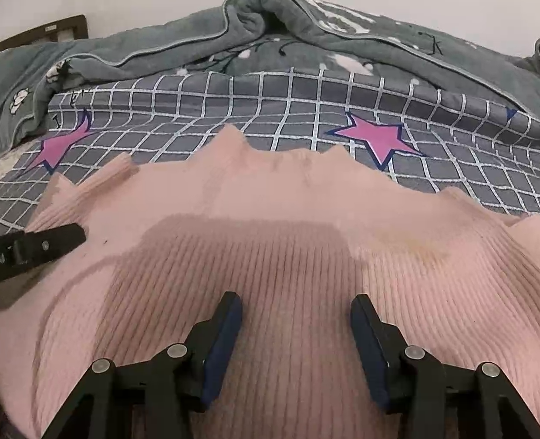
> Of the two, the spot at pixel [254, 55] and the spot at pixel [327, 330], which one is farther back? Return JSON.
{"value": "spot at pixel [254, 55]"}
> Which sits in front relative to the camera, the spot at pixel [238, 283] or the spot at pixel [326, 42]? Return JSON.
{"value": "spot at pixel [238, 283]"}
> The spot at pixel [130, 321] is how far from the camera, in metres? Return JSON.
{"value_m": 0.105}
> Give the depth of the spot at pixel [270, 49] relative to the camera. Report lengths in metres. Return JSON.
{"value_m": 0.357}
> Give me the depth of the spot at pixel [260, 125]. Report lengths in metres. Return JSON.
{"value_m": 0.321}
